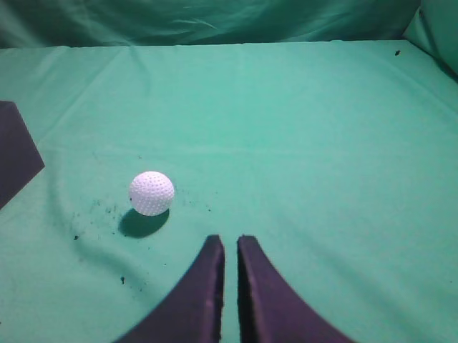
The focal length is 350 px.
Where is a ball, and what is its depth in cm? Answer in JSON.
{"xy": [152, 194], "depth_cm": 28.6}
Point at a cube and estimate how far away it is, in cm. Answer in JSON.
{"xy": [14, 153], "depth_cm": 33.6}
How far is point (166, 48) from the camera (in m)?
0.649
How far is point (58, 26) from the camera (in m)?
0.672
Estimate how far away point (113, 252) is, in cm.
28.0
